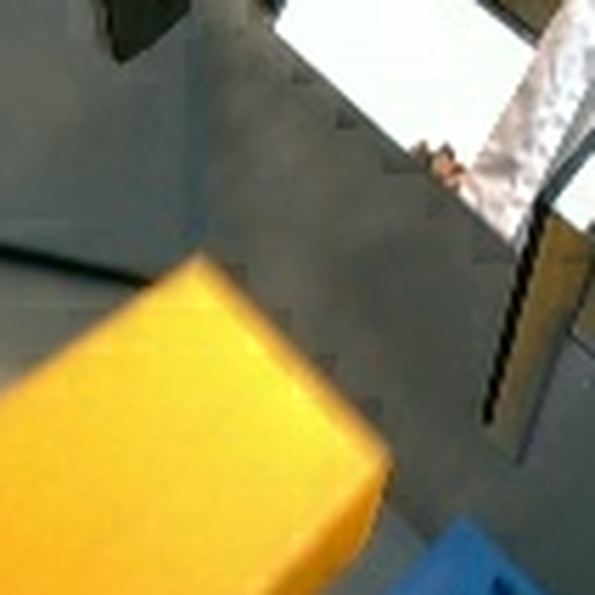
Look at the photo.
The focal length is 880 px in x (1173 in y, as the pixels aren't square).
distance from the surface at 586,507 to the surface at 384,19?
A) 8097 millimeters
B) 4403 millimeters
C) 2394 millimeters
C)
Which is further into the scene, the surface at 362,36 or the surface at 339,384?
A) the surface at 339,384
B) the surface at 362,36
B)
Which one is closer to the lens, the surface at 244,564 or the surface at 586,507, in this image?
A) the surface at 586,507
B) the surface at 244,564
B)
